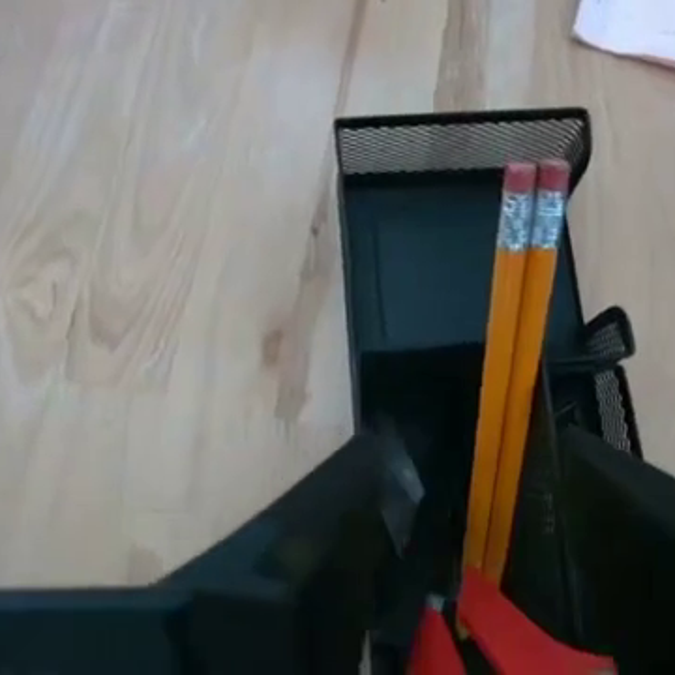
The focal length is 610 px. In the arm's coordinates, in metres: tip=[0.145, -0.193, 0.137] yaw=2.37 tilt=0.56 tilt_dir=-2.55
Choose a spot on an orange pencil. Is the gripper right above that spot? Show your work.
Orange pencil: at (542, 254)
Where the gripper would land: (389, 459)
Gap right in the picture ≈ 0.020 m
Gap up in the picture ≈ 0.041 m
Picture right, in the arm's axes = (cos(yaw), sin(yaw)) = (cos(2.37), sin(2.37)) = (-0.717, 0.697)
Picture up, in the arm's axes = (-sin(yaw), cos(yaw)) = (-0.697, -0.717)
Move = gap right · picture right + gap up · picture up = 0.020 · (-0.717, 0.697) + 0.041 · (-0.697, -0.717) = (-0.043, -0.015) m
Target = tip + move = (0.145, -0.193) + (-0.043, -0.015) = (0.102, -0.208) m
Length of the move = √((-0.043)² + (-0.015)²) = 0.046 m
Lined up (within 0.02 m)? 0.046 ≥ 0.02, so no
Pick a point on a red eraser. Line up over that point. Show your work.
Red eraser: at (525, 184)
Where the gripper would land: (389, 459)
Gap right in the picture ≈ 0.016 m
Gap up in the picture ≈ 0.055 m
Picture right, in the arm's axes = (cos(yaw), sin(yaw)) = (cos(2.37), sin(2.37)) = (-0.717, 0.697)
Picture up, in the arm's axes = (-sin(yaw), cos(yaw)) = (-0.697, -0.717)
Move = gap right · picture right + gap up · picture up = 0.016 · (-0.717, 0.697) + 0.055 · (-0.697, -0.717) = (-0.050, -0.028) m
Target = tip + move = (0.145, -0.193) + (-0.050, -0.028) = (0.095, -0.221) m
Length of the move = √((-0.050)² + (-0.028)²) = 0.057 m
Lined up before the move (within 0.02 m)? 0.057 ≥ 0.02, so no
